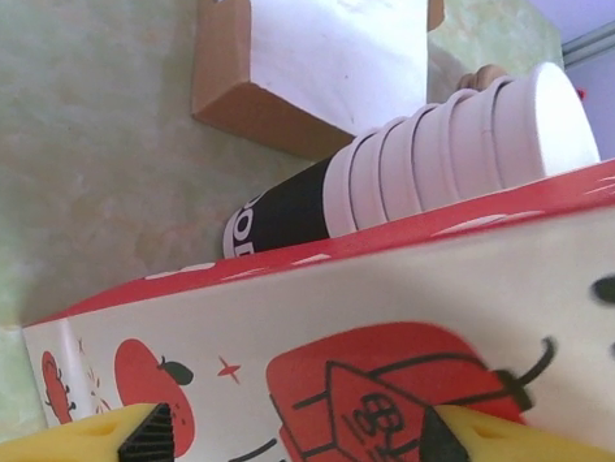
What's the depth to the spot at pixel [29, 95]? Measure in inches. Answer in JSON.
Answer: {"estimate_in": 10.1}
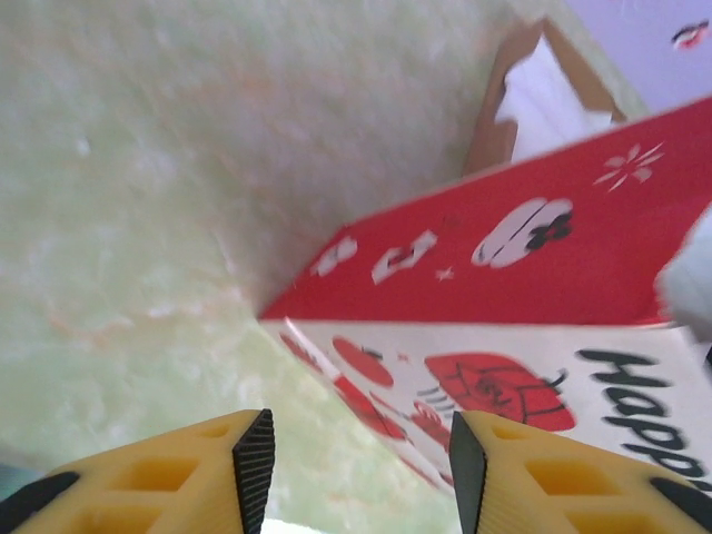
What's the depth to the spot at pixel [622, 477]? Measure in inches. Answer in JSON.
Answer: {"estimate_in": 2.5}
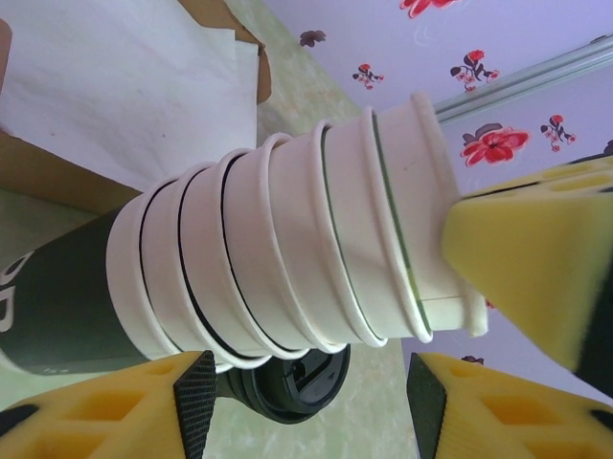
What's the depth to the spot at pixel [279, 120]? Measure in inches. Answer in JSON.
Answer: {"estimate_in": 19.1}
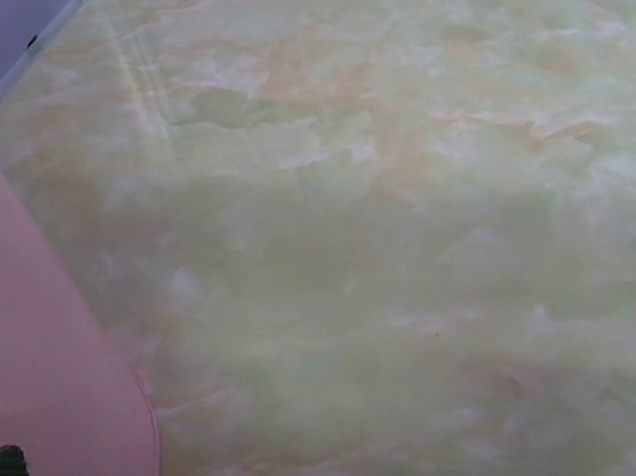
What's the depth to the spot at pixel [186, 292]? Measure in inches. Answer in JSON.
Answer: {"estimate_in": 8.4}
